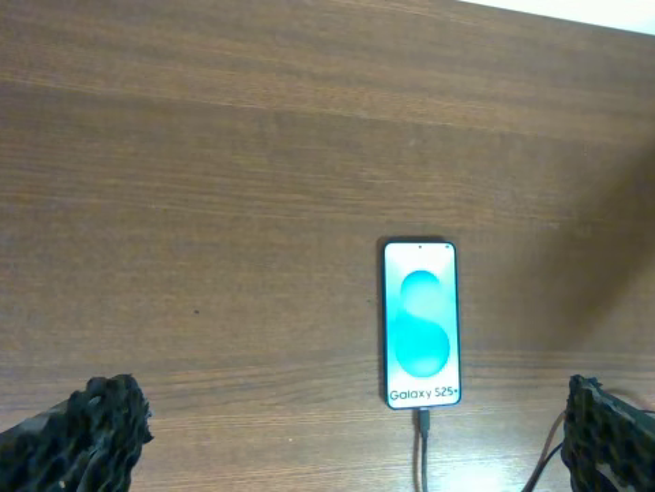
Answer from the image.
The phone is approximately 7.4 cm in width.
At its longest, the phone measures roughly 15.6 cm.
